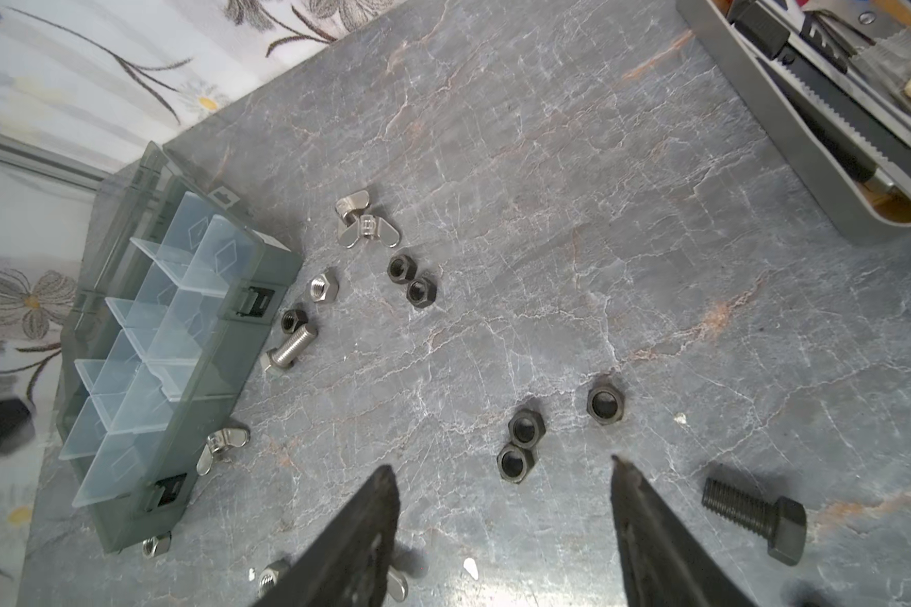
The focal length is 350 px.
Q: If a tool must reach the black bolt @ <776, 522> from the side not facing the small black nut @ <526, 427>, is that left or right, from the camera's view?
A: right
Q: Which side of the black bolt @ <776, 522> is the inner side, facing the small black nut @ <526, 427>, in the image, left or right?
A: left
